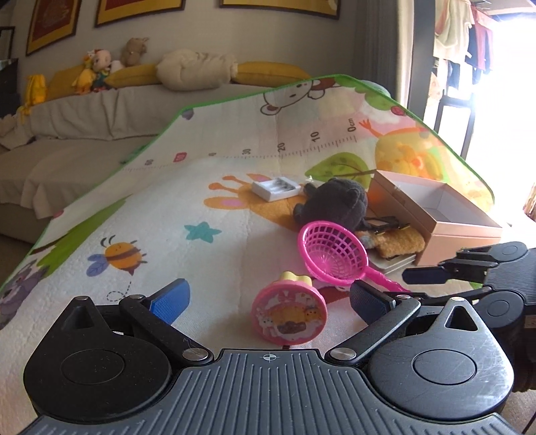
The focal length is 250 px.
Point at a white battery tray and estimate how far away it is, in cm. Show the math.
Pixel: (276, 189)
Endpoints: (253, 193), (300, 185)
Apparent size = sqrt((300 - 253)^2 + (193 - 185)^2) = 48 px
Real size ≈ 8.6 cm
Distance = focal length * real size / apparent size = 250 * 8.6 / 48 = 44.8 cm
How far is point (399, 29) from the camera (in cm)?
66.4
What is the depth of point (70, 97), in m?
1.067
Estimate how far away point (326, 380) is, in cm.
5.0
